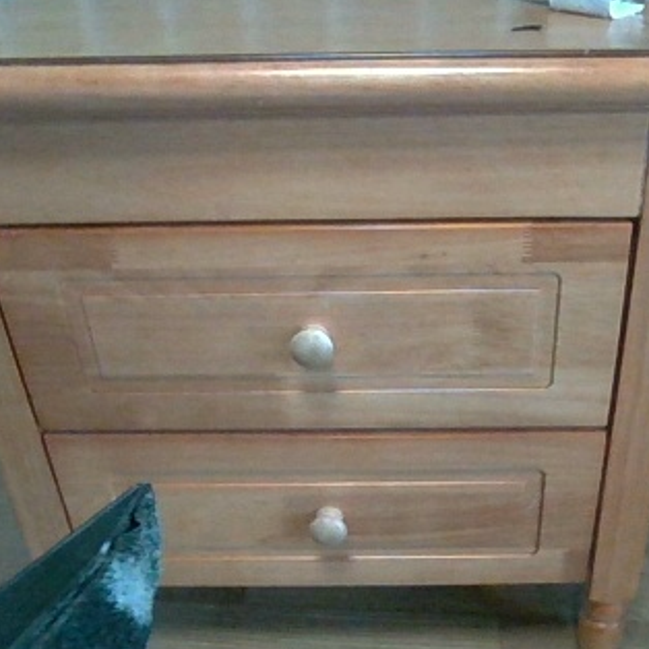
distance the knob at 327,528 and the drawer at 375,325
=> Roughly 6.2 in.
how long the drawer at 375,325 is?
=> Roughly 14.3 in.
